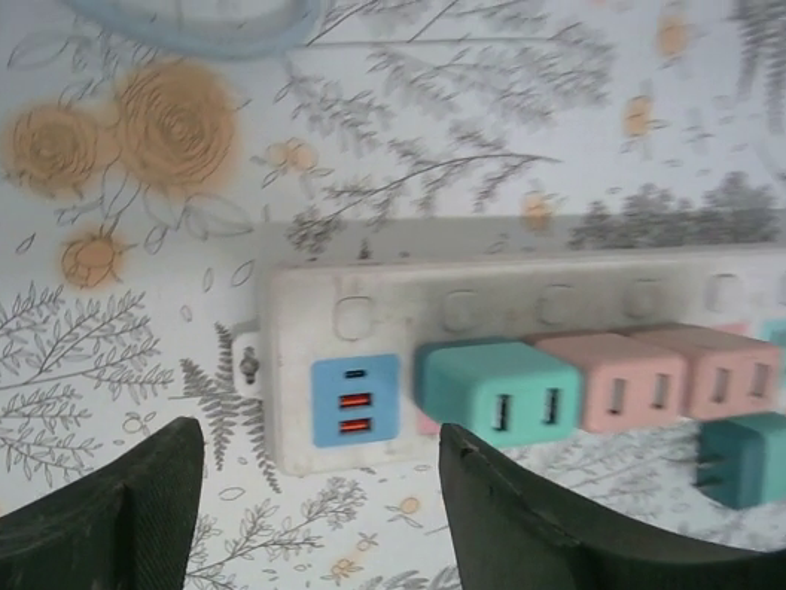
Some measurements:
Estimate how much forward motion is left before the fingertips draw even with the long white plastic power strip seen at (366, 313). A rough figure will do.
0.07 m
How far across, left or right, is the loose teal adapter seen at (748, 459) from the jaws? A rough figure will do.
Right: 0.21 m
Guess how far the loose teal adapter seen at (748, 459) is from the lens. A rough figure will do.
0.29 m
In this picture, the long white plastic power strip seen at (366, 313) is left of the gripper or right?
Right
